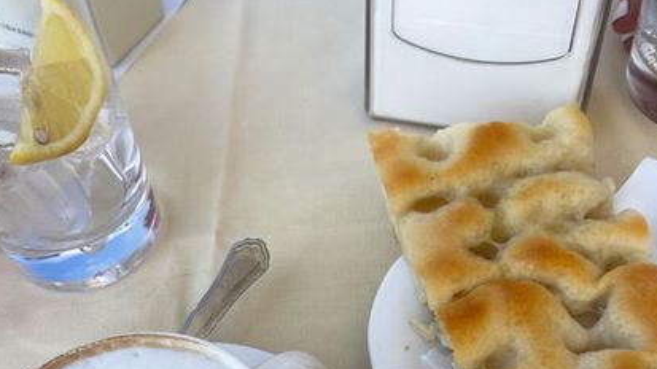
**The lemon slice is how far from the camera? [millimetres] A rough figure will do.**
413 mm

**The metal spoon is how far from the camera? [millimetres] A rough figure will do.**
433 mm

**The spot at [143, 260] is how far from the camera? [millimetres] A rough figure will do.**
462 mm

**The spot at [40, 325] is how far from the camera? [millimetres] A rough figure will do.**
444 mm

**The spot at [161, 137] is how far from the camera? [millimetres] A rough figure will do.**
513 mm

